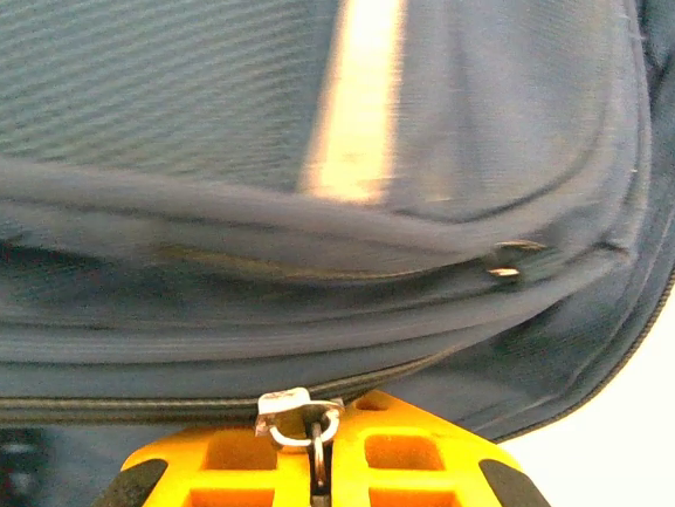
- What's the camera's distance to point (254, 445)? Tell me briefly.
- From the viewpoint of this photo, point (254, 445) is 7.3 centimeters away.
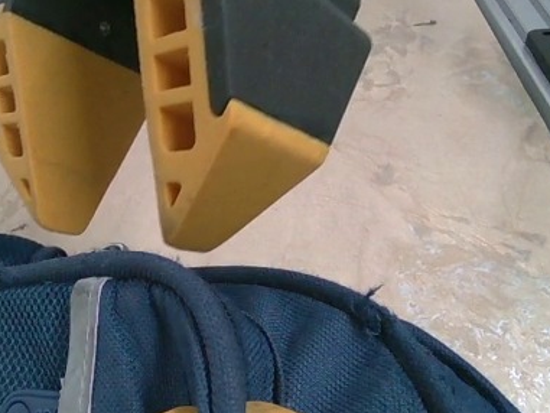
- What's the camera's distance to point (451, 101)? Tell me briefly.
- From the viewpoint of this photo, point (451, 101) is 46.2 centimeters away.
